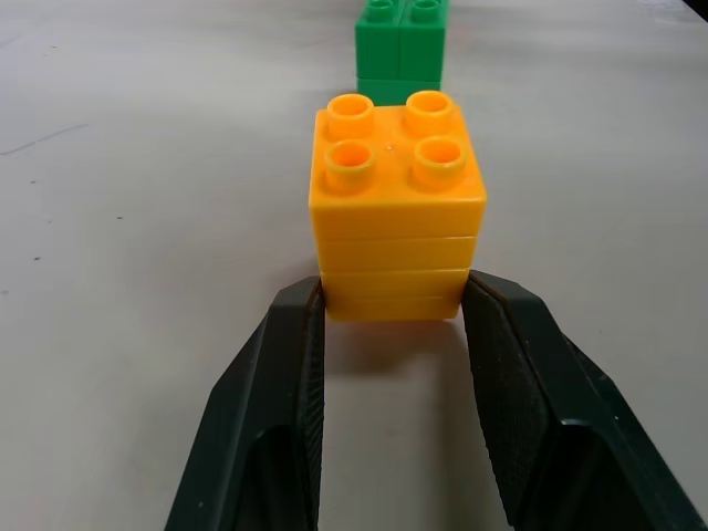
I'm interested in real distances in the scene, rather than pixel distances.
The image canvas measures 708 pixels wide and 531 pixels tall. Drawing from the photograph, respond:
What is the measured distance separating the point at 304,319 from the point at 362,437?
0.031 meters

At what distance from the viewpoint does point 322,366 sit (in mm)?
86

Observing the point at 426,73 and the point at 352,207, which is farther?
the point at 426,73

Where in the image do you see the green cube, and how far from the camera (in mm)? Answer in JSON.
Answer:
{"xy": [405, 42], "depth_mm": 155}

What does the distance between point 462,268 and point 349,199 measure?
0.095 ft

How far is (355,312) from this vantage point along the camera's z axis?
0.335 feet

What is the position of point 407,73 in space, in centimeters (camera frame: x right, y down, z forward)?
(2.0, -7.3, 16.3)

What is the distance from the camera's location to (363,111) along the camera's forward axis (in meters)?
0.092

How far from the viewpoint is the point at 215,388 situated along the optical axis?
2.58 inches

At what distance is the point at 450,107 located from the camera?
0.291ft

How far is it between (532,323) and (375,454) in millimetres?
40

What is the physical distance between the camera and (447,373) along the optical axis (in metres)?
0.095

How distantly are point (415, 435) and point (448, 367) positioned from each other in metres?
0.016

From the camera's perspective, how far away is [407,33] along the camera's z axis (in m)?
0.153

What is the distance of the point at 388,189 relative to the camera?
0.080 metres

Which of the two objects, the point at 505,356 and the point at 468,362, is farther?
the point at 468,362

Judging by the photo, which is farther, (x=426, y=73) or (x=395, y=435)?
(x=426, y=73)

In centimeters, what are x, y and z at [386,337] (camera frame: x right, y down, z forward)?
(0.7, 1.6, 10.1)
